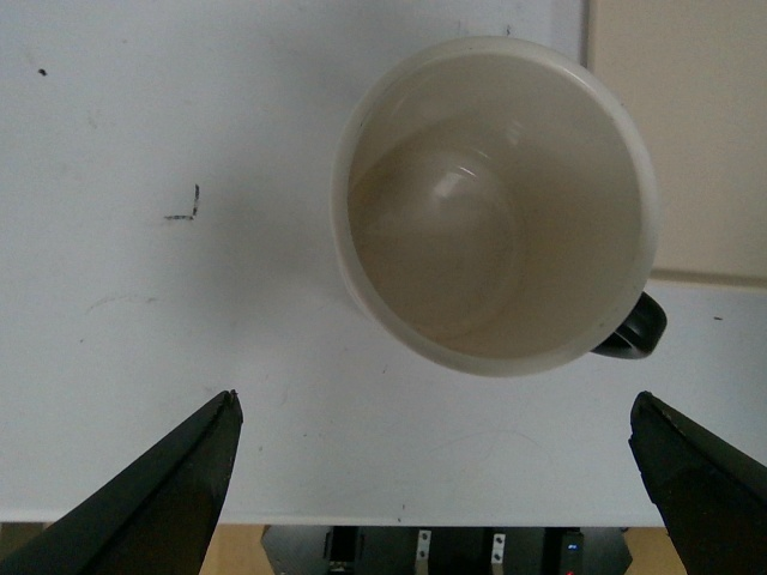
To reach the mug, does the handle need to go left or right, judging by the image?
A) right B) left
B)

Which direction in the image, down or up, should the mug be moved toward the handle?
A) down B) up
A)

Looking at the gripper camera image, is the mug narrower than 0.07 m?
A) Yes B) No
B)

